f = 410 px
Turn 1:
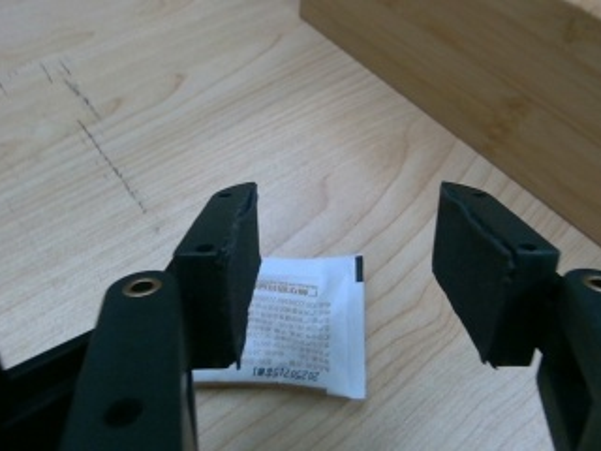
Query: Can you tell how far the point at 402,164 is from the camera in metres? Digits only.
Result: 0.185
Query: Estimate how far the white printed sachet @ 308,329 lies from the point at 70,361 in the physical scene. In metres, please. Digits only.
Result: 0.080
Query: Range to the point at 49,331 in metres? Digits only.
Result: 0.139
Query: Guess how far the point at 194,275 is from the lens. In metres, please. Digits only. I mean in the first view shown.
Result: 0.076
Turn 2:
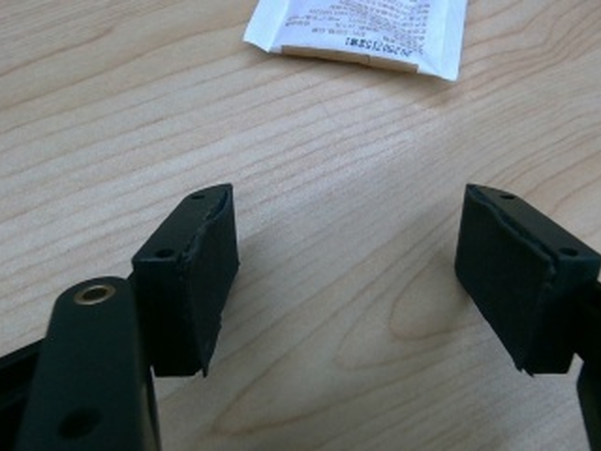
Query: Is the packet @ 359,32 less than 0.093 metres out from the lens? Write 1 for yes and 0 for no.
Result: 0
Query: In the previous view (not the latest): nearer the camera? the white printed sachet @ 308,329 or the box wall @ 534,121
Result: white printed sachet
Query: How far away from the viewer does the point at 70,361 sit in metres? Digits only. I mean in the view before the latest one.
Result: 0.070
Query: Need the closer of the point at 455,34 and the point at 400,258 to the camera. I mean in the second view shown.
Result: point at 400,258
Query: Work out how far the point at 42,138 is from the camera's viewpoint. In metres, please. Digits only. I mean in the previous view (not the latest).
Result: 0.184
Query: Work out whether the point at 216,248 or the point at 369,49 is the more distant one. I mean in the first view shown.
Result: point at 369,49
